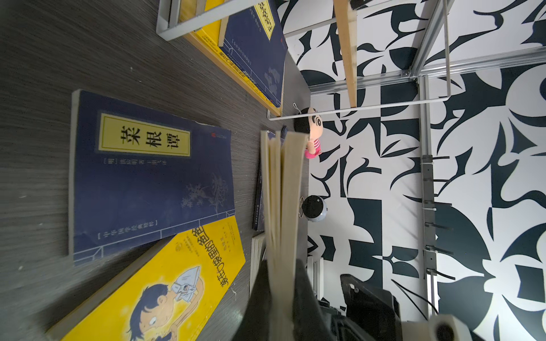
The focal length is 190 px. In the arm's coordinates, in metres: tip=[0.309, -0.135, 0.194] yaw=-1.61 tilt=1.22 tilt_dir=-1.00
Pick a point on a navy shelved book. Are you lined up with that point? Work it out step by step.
Navy shelved book: pixel (150, 181)
Spot straight below the gripper: (96, 237)
Error right in the image ≈ 0.040 m
Error up in the image ≈ 0.045 m
Image right, in the arm's axes = (cos(yaw), sin(yaw)) = (cos(-1.61), sin(-1.61)) = (-0.039, -0.999)
Image up, in the arm's axes = (-sin(yaw), cos(yaw)) = (0.999, -0.039)
Move = error right · image right + error up · image up = 0.040 · (-0.039, -0.999) + 0.045 · (0.999, -0.039) = (0.043, -0.042) m
New position = tip + move = (0.309, -0.135) + (0.043, -0.042) = (0.352, -0.177) m
Distance to move = √(0.043² + (-0.042)²) = 0.060 m
Lined up (within 0.02 m)? 0.060 ≥ 0.02, so no
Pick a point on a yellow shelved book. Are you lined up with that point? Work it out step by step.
Yellow shelved book: pixel (158, 302)
Spot straight below the gripper: (96, 237)
Error right in the image ≈ 0.060 m
Error up in the image ≈ -0.078 m
Image right, in the arm's axes = (cos(yaw), sin(yaw)) = (cos(-1.61), sin(-1.61)) = (-0.039, -0.999)
Image up, in the arm's axes = (-sin(yaw), cos(yaw)) = (0.999, -0.039)
Move = error right · image right + error up · image up = 0.060 · (-0.039, -0.999) + (-0.078) · (0.999, -0.039) = (-0.080, -0.057) m
New position = tip + move = (0.309, -0.135) + (-0.080, -0.057) = (0.229, -0.192) m
Distance to move = √((-0.080)² + (-0.057)²) = 0.098 m
Lined up (within 0.02 m)? 0.098 ≥ 0.02, so no
